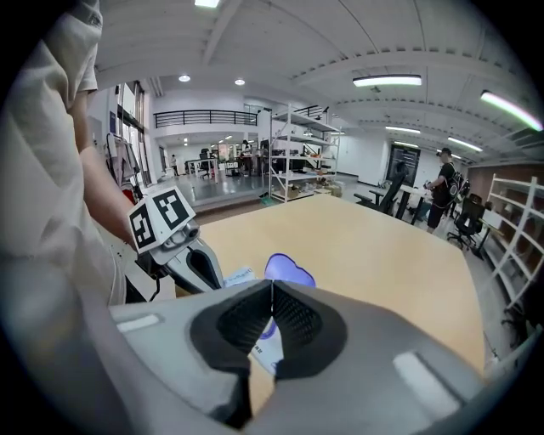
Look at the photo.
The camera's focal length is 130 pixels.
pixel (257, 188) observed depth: 327.0 cm
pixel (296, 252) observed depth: 39.7 cm
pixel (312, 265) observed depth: 34.7 cm
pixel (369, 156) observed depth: 528.3 cm
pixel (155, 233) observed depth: 12.9 cm
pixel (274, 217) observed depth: 61.4 cm
